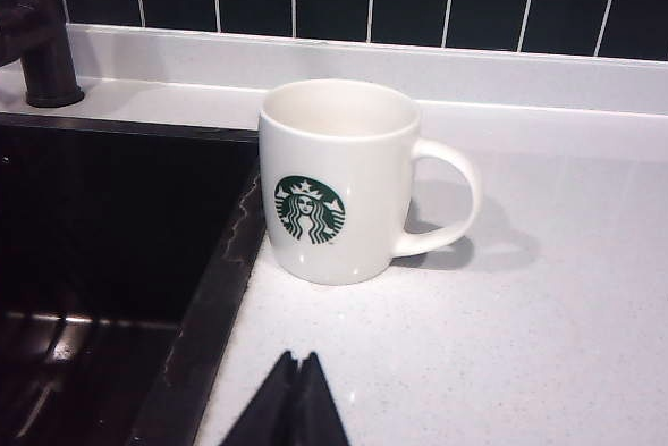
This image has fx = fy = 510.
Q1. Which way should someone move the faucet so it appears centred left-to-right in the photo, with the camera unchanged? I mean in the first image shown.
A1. right

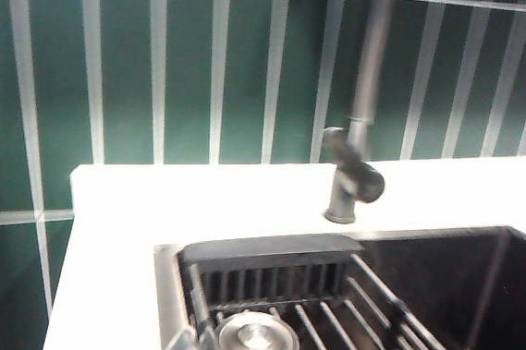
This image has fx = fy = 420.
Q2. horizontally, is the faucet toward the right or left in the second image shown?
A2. right

